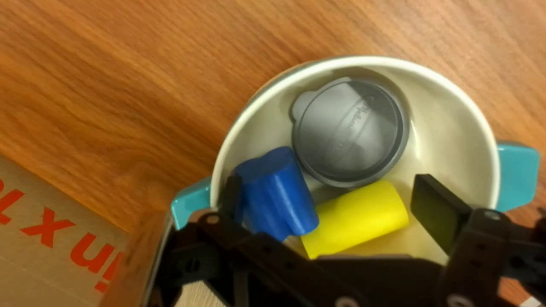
Input: In terms of distance from the camera, by what margin does the surface at (x=106, y=163) exceed the surface at (x=467, y=271) in inches? No need to be exact.
Output: 5
Input: Going by depth from the camera, is the surface at (x=498, y=191) the nearer one relative to the surface at (x=93, y=173)?
Output: yep
Input: how far is the pot at (x=451, y=128) from the surface at (x=106, y=163) in real life
Answer in inches. No need to be exact.
Output: 8
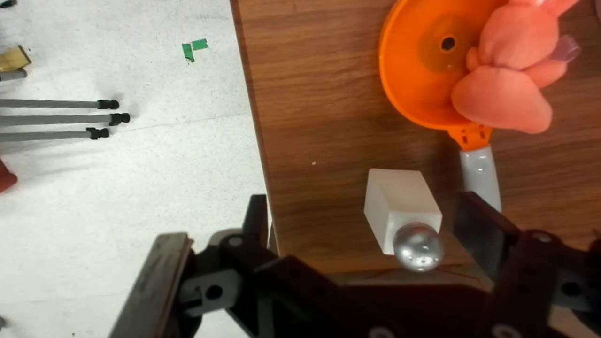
Input: In terms of distance from the camera, by what margin does the surface at (x=62, y=225) exceed the grey handle at (x=480, y=174) in inches? No need to be exact.
Output: 38
Input: Going by depth from the camera, is the pink soft toy at (x=502, y=99) the nearer one relative to the orange pan at (x=413, y=70)?
Output: yep
Input: how far is the white block-shaped shaker at (x=399, y=201) from the surface at (x=224, y=72) in real life
Answer in inches. No need to be exact.
Output: 33
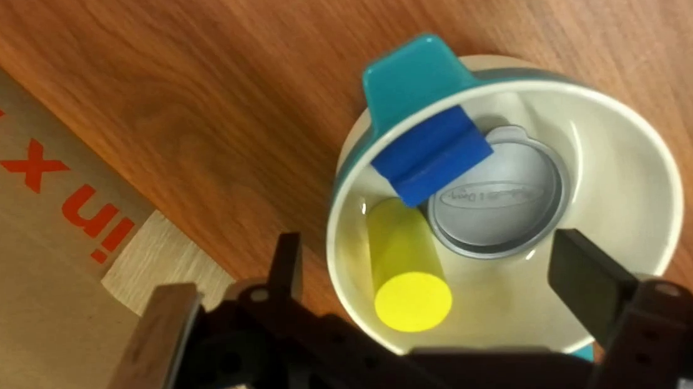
Input: Going by depth from the camera, is the surface at (x=655, y=371) the nearer one relative to the blue block at (x=434, y=155)?
Output: yep
Input: how far is the upright yellow cylinder at (x=406, y=255) from the surface at (x=440, y=381) in real life
Answer in inches. No need to be exact.
Output: 4
